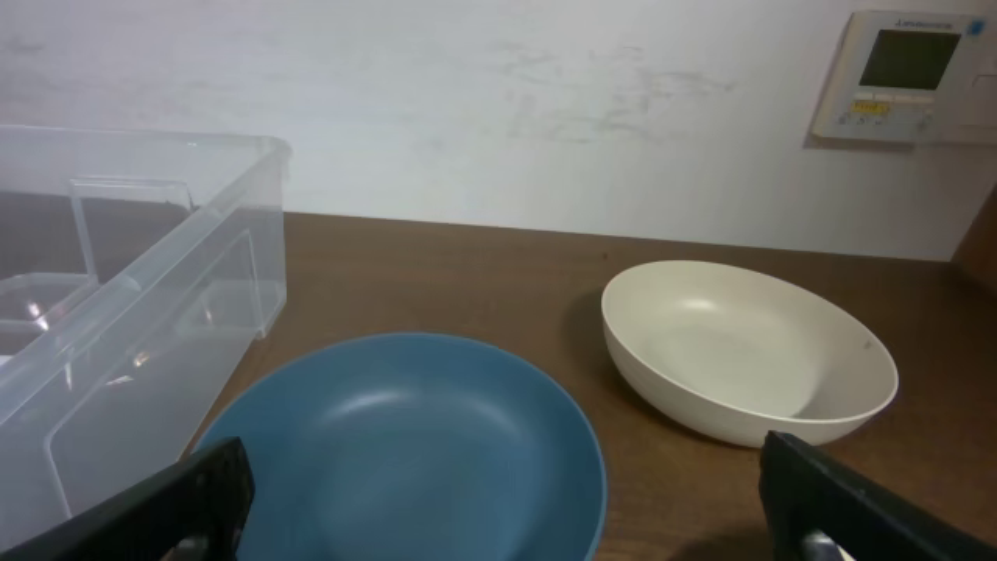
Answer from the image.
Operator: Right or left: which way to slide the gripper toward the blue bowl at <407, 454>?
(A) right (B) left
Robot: (B) left
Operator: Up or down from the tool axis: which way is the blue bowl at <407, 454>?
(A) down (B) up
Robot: (A) down
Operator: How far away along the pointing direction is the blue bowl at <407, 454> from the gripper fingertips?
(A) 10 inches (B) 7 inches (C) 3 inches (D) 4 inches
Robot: (B) 7 inches
